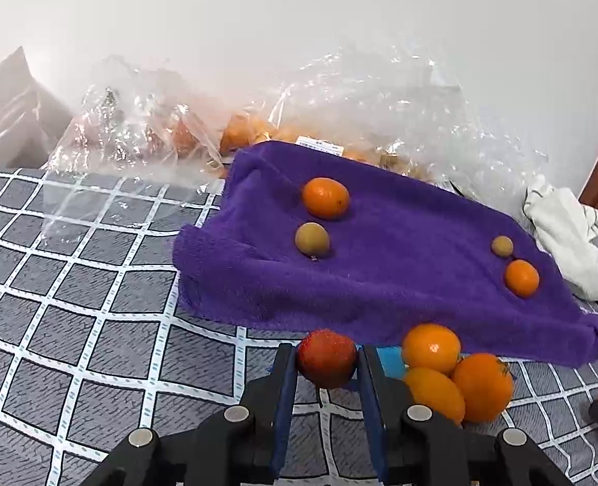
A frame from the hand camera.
Query: Which is closest to the camera between the surface at (375,204) and the surface at (337,398)?
Result: surface at (337,398)
Query: farther from camera: the surface at (547,224) than the surface at (332,294)? Answer yes or no.
Result: yes
Query: Is the surface at (471,221) further back in the scene than the surface at (234,243)? Answer yes or no.
Result: yes
Query: Give me the depth of the surface at (305,246). Report lengths in millimetres. Leave out the unit.
Result: 221
Query: how far between the surface at (547,224) and the surface at (375,204)
Report lengths in millimetres. Leave out the unit.
Result: 283
